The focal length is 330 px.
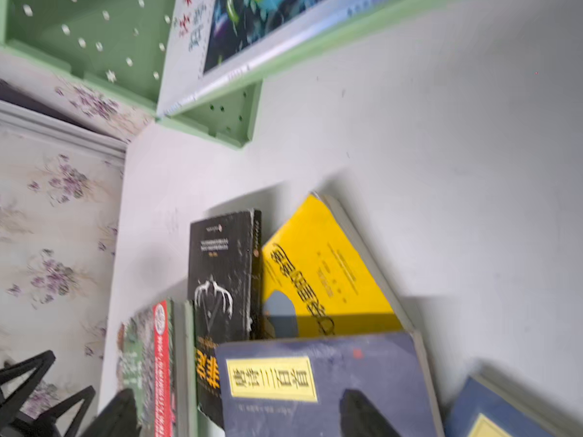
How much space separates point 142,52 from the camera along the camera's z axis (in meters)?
0.32

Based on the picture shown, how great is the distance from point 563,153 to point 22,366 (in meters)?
0.52

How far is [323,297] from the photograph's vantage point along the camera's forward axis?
29.0cm

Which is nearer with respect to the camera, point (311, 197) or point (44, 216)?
point (311, 197)

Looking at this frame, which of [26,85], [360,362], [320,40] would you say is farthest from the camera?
[26,85]

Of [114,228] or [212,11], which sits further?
[114,228]

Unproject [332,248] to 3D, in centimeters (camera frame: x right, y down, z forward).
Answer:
(3.2, 2.4, 28.9)

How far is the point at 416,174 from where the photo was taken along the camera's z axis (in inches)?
10.78

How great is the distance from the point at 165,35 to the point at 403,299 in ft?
1.10

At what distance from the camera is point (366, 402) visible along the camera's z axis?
0.306 ft

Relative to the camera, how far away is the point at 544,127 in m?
0.23

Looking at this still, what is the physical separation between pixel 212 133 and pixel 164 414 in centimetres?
32.2

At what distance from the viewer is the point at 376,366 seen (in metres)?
0.24

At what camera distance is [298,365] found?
0.27 meters

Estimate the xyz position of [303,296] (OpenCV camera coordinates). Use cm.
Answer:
(0.9, 6.6, 30.4)

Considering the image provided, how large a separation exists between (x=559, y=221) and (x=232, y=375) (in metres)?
0.26

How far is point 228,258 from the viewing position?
1.162 ft

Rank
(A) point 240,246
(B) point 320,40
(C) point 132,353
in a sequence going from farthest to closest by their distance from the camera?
(C) point 132,353, (A) point 240,246, (B) point 320,40

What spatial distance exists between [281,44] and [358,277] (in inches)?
6.59

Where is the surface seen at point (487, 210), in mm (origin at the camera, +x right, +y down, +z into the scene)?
(123, -5, 239)

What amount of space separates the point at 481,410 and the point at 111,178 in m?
0.85

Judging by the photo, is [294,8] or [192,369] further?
[192,369]

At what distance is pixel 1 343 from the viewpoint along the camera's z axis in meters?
0.56
